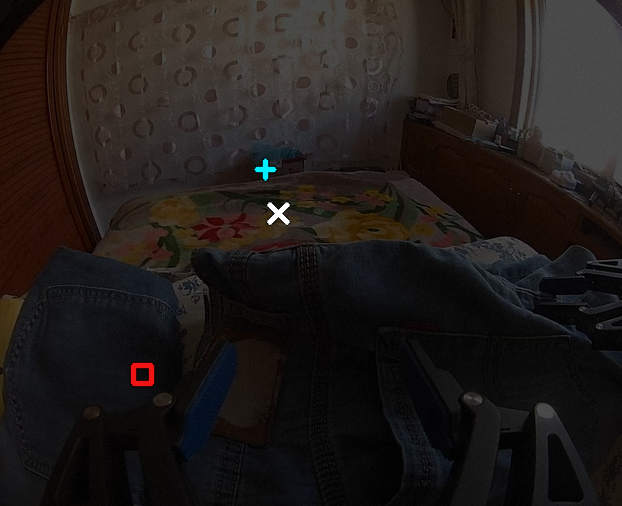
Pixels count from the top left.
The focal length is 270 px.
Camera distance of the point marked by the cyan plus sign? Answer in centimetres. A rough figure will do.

166

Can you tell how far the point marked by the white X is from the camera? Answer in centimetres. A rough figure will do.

98

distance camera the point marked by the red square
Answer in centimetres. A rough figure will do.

14

